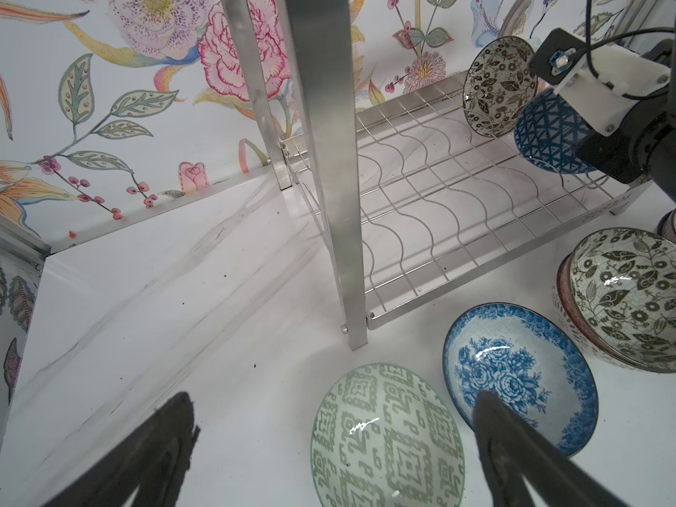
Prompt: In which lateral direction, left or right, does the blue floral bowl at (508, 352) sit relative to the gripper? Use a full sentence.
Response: The blue floral bowl at (508, 352) lies to the gripper's right.

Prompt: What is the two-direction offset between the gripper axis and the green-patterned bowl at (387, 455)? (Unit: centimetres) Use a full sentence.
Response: The sideways and vertical offset from the gripper's axis to the green-patterned bowl at (387, 455) is 5.1 centimetres to the right and 19.3 centimetres down.

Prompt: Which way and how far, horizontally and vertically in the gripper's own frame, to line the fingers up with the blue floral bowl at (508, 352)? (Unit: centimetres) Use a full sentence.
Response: The in-plane displacement from the gripper axis to the blue floral bowl at (508, 352) amounts to 18.0 centimetres to the right and 13.3 centimetres down.

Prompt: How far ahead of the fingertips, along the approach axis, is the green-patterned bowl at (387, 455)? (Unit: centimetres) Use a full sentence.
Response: The approach depth from the fingertips to the green-patterned bowl at (387, 455) is about 9.3 centimetres.

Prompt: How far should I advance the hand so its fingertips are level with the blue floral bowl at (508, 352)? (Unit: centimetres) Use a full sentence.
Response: The axial distance from the jaws to the blue floral bowl at (508, 352) is 15.0 centimetres.

